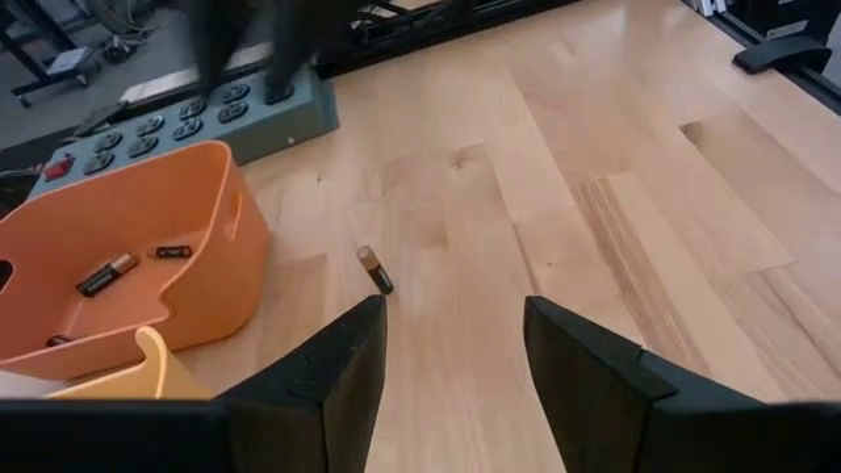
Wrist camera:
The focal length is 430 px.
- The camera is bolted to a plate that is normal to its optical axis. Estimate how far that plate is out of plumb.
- approximately 47 degrees
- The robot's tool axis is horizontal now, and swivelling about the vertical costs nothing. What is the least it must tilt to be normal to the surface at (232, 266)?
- approximately 10 degrees
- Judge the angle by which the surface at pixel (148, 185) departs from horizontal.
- approximately 82 degrees
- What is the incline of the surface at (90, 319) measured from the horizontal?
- approximately 1 degree
